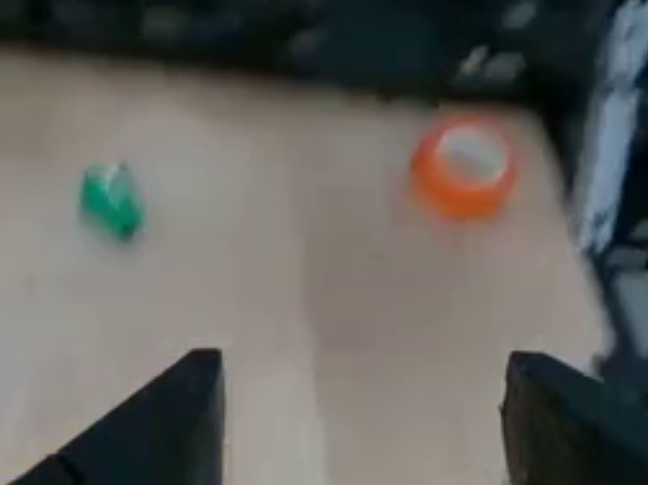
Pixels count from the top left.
Find the depth of the surface at x=540, y=483.
(a) 2 inches
(b) 1 inch
(c) 4 inches
-> (c)
Which of these two is further from the camera: the surface at x=243, y=125, the surface at x=16, y=256?
(a) the surface at x=16, y=256
(b) the surface at x=243, y=125
-> (b)
Check whether the distance from the camera to the surface at x=200, y=176 exceeds 39 inches.
(a) Yes
(b) No
-> (b)
Pick the nearer of the surface at x=388, y=130 and the surface at x=546, y=432.
(a) the surface at x=388, y=130
(b) the surface at x=546, y=432
-> (b)
I'd like to know the distance between the surface at x=16, y=256 and the surface at x=540, y=483.
(a) 14 inches
(b) 9 inches
-> (a)
Is the camera more than 7.6 inches away from the surface at x=21, y=303?
(a) No
(b) Yes
-> (b)
Length of the straight line joining the surface at x=200, y=176 and the surface at x=21, y=303?
(a) 5 inches
(b) 16 inches
(c) 3 inches
(d) 9 inches
-> (a)
